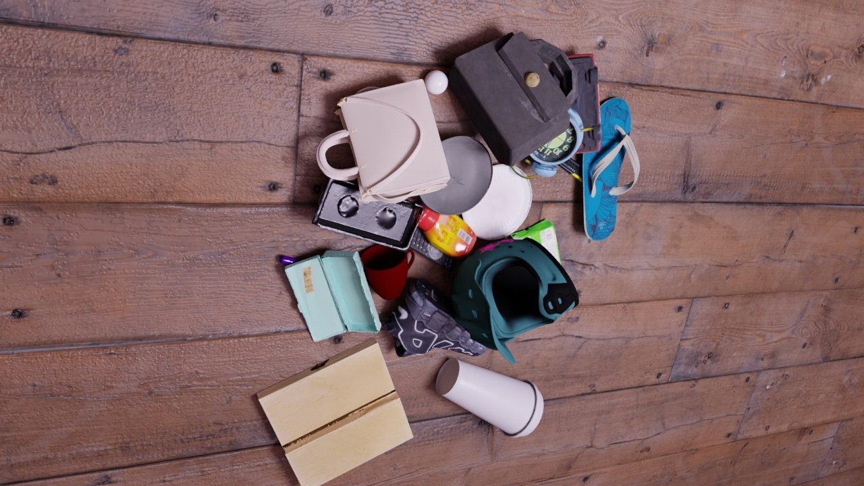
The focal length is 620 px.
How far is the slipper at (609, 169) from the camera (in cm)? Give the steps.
Edge pixels: (610, 97), (610, 234)
Actual size parallel to the image plane ≈ 27.8 cm
Apparent size = 234 - 97 = 137 px
Distance = focal length × actual size / apparent size = 620 × 27.8 / 137 = 125.8 cm
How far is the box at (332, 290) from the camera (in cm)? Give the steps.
Edge pixels: (328, 250), (354, 332)
Actual size parallel to the image plane ≈ 15.7 cm
Apparent size = √((354 - 328)² + (332 - 250)²) = 86 px
Distance = focal length × actual size / apparent size = 620 × 15.7 / 86 = 113.2 cm
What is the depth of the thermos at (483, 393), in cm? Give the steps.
Edge pixels: (443, 363), (539, 422)
Actual size parallel to the image plane ≈ 24.3 cm
Apparent size = √((539 - 443)² + (422 - 363)²) = 113 px
Distance = focal length × actual size / apparent size = 620 × 24.3 / 113 = 133.3 cm
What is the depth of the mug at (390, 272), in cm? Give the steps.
Edge pixels: (386, 246), (386, 300)
Actual size parallel to the image plane ≈ 10.1 cm
Apparent size = 300 - 246 = 54 px
Distance = focal length × actual size / apparent size = 620 × 10.1 / 54 = 116.0 cm
